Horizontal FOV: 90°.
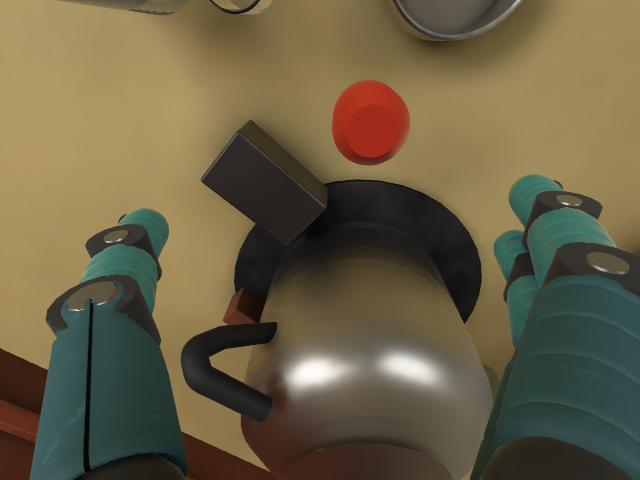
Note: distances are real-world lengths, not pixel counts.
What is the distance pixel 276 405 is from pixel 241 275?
0.19 m

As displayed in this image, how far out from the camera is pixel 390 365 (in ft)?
0.67

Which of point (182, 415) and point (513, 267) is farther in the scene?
point (182, 415)

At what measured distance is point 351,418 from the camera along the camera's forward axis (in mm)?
207

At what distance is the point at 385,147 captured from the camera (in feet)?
0.58

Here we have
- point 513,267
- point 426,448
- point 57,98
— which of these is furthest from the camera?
point 57,98

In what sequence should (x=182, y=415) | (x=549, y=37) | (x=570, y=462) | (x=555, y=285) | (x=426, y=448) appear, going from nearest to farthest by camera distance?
(x=570, y=462), (x=555, y=285), (x=426, y=448), (x=549, y=37), (x=182, y=415)

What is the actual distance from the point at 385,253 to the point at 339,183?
0.08 meters

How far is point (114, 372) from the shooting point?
60 mm

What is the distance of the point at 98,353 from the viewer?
0.208 ft

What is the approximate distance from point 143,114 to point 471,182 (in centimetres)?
32.3

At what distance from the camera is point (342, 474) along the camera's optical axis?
8.31 inches

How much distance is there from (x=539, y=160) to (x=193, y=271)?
1.290ft

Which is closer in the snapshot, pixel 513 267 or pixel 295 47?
pixel 513 267

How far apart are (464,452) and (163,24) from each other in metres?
0.40

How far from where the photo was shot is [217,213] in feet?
1.16

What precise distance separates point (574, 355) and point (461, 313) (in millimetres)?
390

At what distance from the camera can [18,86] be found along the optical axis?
293 millimetres

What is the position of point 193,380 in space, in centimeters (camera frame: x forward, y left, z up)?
(18.4, 7.2, -8.0)

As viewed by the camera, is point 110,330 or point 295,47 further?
point 295,47

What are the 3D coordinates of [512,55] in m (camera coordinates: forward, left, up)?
(0.263, -0.157, 0.151)

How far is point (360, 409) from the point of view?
0.20 metres

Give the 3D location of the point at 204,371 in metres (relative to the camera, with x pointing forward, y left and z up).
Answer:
(0.187, 0.067, -0.077)
